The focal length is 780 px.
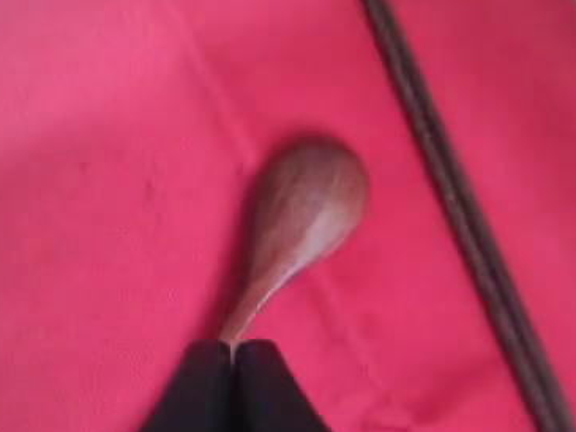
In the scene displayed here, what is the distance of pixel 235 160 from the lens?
290 millimetres

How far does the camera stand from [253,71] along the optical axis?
29.8cm

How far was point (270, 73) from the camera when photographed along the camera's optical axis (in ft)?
0.982

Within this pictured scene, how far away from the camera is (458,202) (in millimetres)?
294

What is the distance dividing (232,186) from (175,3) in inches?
3.01

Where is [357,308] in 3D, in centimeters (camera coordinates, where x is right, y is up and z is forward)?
(2.5, -3.3, 28.3)

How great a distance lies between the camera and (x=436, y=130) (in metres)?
0.300

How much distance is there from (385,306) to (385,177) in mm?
48

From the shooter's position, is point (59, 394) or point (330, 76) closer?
point (59, 394)

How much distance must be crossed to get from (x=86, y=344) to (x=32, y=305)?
0.078 ft

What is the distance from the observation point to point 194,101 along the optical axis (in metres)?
0.293

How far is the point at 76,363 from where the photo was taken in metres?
0.267

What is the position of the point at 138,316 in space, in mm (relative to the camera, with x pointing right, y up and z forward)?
(-53, -35, 273)

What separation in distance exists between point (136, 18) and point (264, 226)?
0.096 meters

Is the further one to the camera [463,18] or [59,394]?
[463,18]

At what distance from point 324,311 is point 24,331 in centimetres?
10.6

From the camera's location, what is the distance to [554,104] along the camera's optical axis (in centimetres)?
30.4

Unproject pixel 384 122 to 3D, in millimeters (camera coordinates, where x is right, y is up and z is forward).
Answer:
(37, 36, 301)

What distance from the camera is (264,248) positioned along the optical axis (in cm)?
27.6

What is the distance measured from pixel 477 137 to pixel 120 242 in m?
0.139
